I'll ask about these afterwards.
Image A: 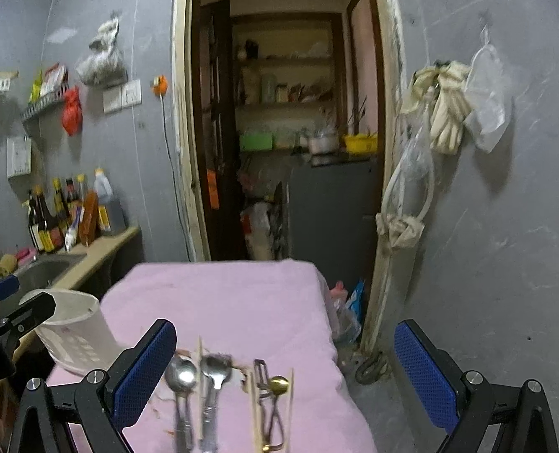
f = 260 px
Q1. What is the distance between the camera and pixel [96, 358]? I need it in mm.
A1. 267 mm

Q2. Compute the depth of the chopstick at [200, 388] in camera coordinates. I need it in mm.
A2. 288 mm

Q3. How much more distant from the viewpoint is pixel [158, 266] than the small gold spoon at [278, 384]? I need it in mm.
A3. 296 mm

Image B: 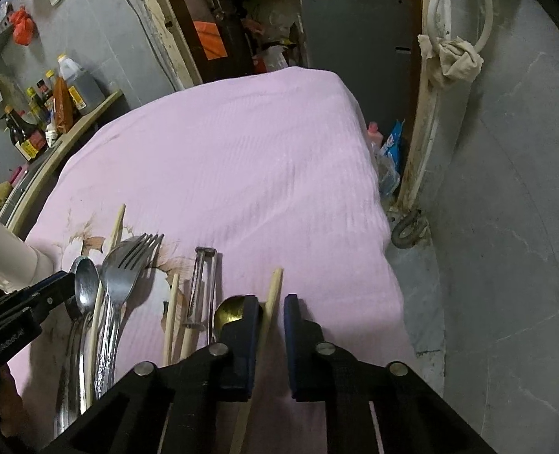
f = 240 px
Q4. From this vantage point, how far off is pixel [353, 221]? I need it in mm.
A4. 146 mm

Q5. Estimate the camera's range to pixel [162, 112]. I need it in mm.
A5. 286 mm

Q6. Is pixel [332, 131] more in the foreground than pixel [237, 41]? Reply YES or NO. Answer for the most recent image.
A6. YES

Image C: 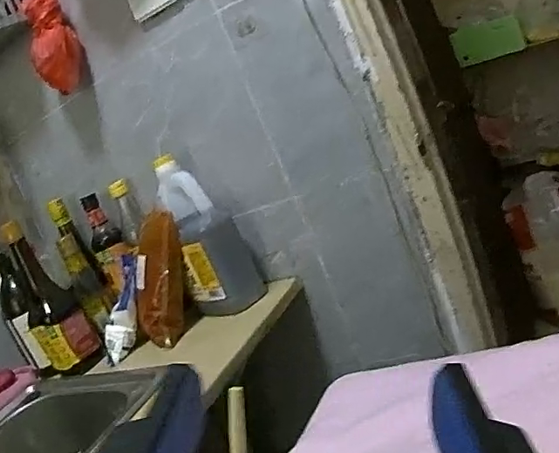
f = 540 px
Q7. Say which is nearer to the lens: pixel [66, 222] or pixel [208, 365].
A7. pixel [208, 365]

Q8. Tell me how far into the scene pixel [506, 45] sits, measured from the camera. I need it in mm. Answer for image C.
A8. 1615 mm

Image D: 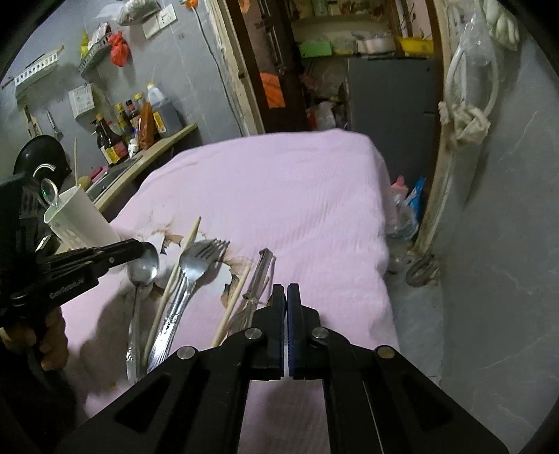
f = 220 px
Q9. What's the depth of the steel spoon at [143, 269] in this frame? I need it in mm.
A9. 185 mm

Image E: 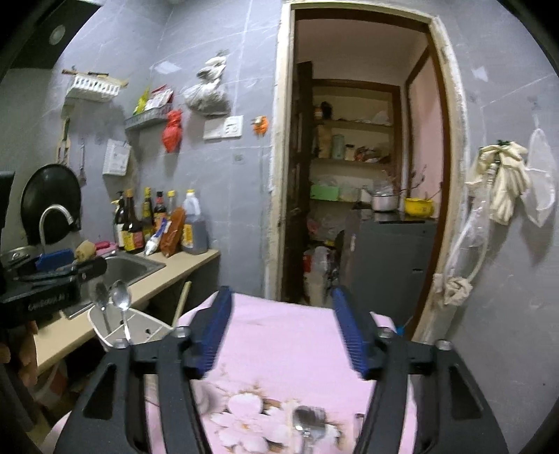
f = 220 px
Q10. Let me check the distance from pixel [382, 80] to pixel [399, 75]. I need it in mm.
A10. 196 mm

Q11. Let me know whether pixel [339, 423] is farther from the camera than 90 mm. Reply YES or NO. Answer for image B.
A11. NO

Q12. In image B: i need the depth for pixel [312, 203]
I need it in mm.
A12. 159 mm

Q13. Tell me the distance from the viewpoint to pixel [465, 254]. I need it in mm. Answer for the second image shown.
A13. 603 mm

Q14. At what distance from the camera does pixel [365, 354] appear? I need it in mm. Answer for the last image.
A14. 67 mm

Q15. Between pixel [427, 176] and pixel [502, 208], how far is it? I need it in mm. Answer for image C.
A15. 932 mm

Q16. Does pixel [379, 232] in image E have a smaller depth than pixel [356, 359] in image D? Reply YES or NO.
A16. NO

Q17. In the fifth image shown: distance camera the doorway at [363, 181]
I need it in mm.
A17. 1926 mm

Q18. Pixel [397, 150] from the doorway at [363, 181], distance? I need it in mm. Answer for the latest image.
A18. 466 mm

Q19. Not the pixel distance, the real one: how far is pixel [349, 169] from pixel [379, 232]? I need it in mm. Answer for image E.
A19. 1086 mm

